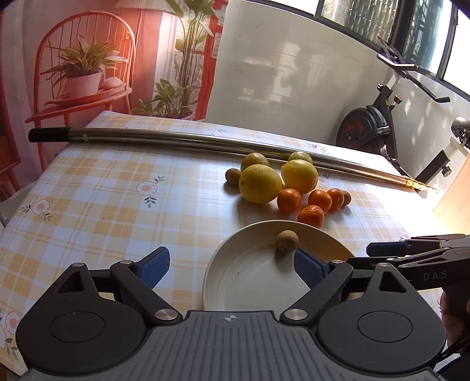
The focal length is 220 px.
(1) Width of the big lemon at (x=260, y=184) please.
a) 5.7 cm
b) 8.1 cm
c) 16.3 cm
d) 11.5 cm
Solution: a)
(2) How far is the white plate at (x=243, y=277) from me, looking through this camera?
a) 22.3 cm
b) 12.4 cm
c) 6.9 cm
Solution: a)
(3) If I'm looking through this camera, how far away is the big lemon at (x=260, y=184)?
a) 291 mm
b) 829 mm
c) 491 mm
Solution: a)
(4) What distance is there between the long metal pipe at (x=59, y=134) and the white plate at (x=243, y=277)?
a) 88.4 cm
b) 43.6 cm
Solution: b)
